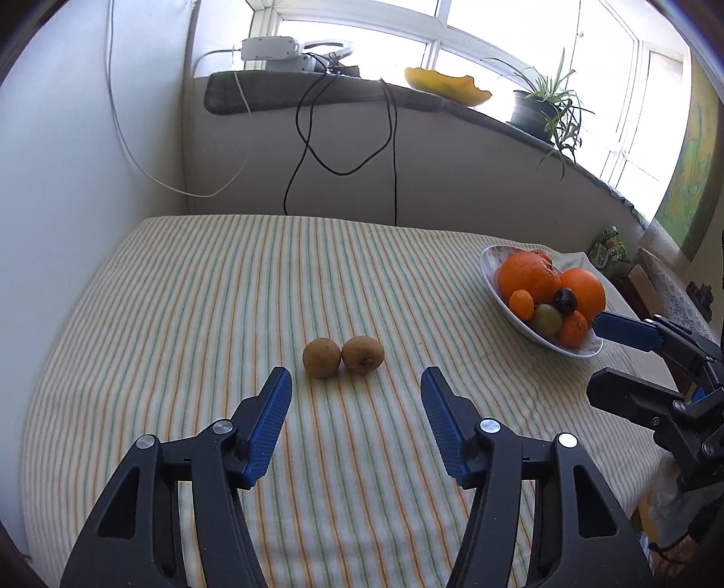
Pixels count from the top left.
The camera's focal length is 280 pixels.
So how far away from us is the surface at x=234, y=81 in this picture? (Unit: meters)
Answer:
0.319m
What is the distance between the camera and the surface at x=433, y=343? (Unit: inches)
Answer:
8.6in
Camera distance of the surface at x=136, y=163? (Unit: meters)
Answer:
0.247m
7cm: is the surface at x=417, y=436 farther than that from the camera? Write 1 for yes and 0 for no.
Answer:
1
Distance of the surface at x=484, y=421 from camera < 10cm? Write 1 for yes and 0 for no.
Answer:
1
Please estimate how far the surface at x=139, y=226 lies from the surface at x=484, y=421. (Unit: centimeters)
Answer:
39.1cm
